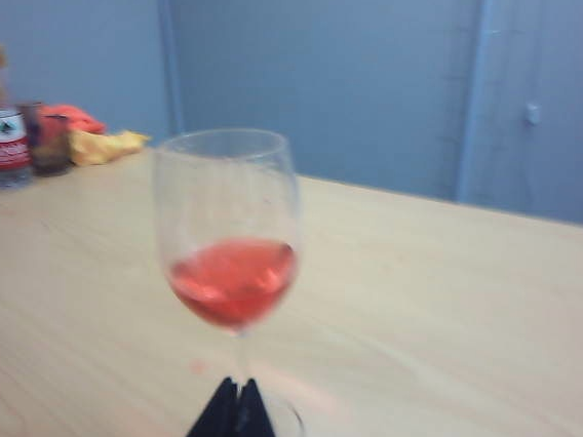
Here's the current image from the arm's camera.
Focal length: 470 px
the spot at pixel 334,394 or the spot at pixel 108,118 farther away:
spot at pixel 108,118
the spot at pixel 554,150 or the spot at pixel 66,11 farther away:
spot at pixel 66,11
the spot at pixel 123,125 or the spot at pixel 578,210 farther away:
spot at pixel 123,125
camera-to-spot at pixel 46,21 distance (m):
2.0
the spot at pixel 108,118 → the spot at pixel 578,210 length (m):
2.1
